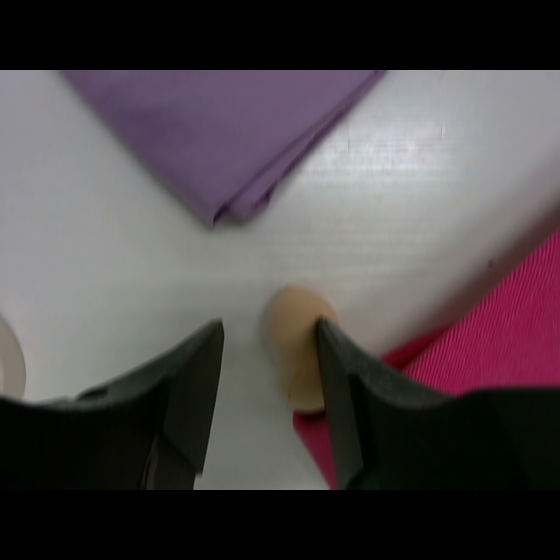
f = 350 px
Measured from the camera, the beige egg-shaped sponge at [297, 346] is 15.7 cm away.
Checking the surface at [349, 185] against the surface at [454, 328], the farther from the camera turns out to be the surface at [349, 185].
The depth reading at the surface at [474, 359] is 14.2 cm.
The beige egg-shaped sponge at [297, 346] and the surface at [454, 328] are 6.6 cm apart.
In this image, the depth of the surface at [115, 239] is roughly 17.2 cm.
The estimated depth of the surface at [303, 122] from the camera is 14.3 cm.
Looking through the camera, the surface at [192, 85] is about 14.0 cm away.
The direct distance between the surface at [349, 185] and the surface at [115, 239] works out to 11.9 cm.
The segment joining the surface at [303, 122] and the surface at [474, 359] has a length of 12.1 cm.
